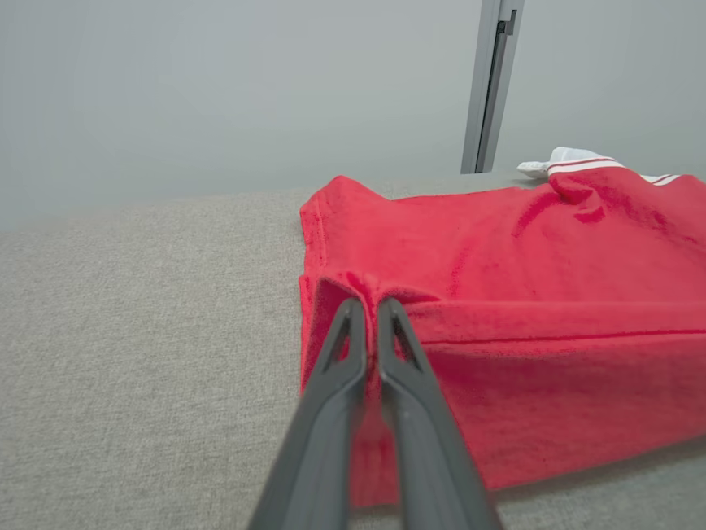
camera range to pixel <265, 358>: 209 mm
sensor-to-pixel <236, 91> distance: 616 mm
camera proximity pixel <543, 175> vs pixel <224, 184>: Pixel <543, 175>
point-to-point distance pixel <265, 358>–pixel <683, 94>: 885 mm
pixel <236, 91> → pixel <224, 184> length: 151 mm
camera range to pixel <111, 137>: 632 mm
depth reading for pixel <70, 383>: 206 mm
